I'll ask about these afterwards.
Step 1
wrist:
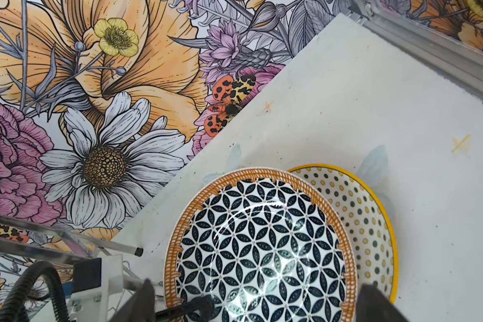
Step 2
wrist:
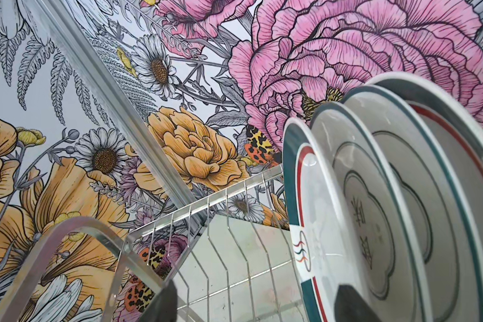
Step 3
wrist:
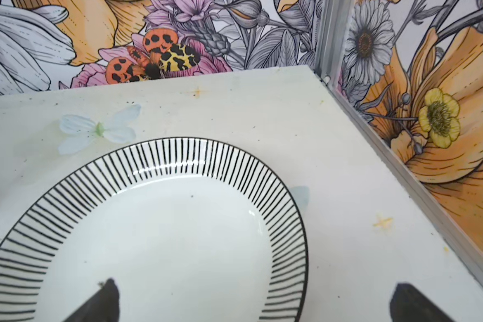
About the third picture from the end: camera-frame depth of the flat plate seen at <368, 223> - 29.8 centimetres
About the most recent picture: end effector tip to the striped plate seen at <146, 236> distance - 15.8 centimetres
